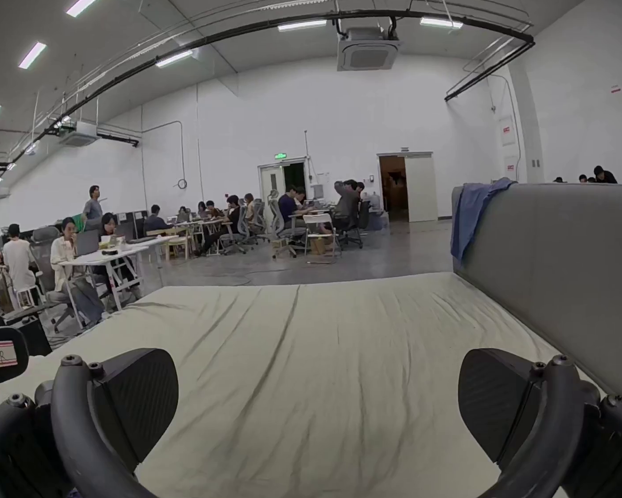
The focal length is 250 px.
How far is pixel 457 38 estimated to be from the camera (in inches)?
176.50

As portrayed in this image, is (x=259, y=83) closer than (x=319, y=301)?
No

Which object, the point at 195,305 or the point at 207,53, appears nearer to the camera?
the point at 195,305

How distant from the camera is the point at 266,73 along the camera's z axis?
6.496 meters

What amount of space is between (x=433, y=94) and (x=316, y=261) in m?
6.403

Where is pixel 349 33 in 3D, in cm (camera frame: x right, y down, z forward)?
(56.8, -326.4, 287.9)

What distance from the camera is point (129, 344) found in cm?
85.8

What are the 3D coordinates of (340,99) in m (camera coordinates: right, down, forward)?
(0.838, -4.387, 6.508)

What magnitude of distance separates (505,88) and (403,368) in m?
8.694

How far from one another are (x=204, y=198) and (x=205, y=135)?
6.755 ft

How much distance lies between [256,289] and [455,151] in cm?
752.7

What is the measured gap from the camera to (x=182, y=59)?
4975 mm

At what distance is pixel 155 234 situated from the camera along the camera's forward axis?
16.077ft

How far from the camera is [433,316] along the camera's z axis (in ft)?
3.036

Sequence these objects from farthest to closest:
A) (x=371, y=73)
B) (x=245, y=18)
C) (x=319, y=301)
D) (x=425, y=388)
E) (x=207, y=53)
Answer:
(x=371, y=73) > (x=207, y=53) > (x=245, y=18) > (x=319, y=301) > (x=425, y=388)

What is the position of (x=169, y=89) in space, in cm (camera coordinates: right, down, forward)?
(-486.9, -530.4, 653.9)

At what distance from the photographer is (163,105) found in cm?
693.2

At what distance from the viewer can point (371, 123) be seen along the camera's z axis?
658.8cm

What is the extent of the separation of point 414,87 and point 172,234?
305.78 inches

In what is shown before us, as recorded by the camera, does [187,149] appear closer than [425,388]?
No

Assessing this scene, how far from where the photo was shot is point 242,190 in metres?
7.360

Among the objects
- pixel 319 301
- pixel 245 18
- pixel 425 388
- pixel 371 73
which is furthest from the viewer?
pixel 371 73

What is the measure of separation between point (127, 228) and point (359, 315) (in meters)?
2.875
